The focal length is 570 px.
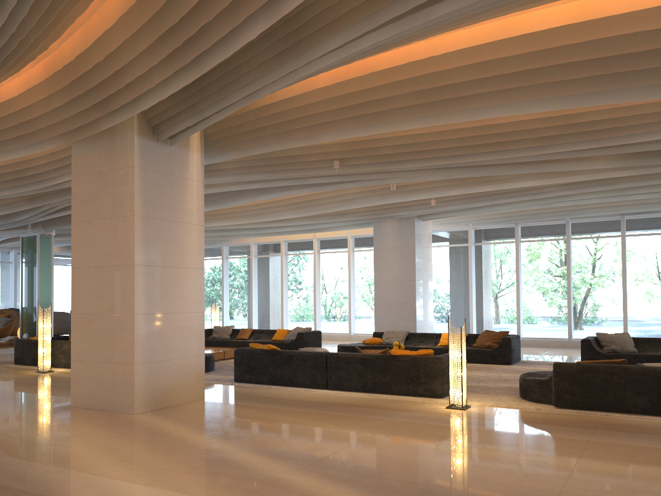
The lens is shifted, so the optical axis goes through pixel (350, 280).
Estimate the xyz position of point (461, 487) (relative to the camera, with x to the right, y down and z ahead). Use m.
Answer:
(0.83, 1.55, 4.28)

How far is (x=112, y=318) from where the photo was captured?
739cm

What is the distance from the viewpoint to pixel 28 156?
967 cm

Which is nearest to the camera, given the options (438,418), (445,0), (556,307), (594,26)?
(445,0)

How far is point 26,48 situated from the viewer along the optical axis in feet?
18.5

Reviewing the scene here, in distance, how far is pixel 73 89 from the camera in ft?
21.5

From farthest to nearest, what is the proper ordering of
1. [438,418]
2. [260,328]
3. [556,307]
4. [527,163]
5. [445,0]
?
[260,328], [556,307], [527,163], [438,418], [445,0]

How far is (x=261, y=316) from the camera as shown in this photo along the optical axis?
829 inches

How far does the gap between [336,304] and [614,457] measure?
48.5 ft

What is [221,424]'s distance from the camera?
21.4 feet

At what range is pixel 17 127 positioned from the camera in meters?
7.74

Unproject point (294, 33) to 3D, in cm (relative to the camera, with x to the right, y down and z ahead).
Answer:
(-49, -216, 500)

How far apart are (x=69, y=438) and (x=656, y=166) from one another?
962 centimetres

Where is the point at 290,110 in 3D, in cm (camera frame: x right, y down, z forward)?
(-78, -221, 742)

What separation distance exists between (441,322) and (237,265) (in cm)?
834

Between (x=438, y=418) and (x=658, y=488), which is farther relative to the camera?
(x=438, y=418)

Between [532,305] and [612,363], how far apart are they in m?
9.59

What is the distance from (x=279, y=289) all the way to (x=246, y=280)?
1.53m

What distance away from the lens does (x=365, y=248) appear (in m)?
19.0

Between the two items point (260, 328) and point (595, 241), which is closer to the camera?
point (595, 241)

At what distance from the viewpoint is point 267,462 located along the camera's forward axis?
502 centimetres

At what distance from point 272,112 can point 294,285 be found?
13.2 m
